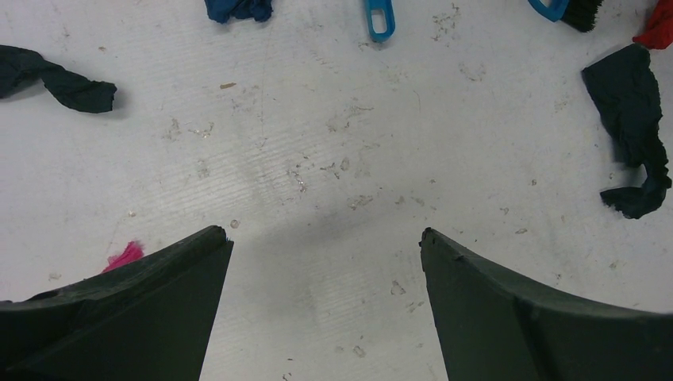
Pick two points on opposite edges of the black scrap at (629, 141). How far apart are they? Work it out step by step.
Real size ≈ 14.5 cm
Opposite edges: (616, 52), (641, 216)
Size in the image = √((641 - 616)² + (216 - 52)²) = 166 px
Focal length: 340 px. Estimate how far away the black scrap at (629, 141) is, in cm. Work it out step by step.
Depth = focal length · real size / size in the image = 340 · 14.5 / 166 = 29.7 cm
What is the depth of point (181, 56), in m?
0.269
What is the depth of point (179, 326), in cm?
10.2
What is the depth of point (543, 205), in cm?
30.4
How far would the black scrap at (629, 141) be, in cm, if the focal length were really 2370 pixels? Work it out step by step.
Depth = focal length · real size / size in the image = 2370 · 14.5 / 166 = 207.0 cm
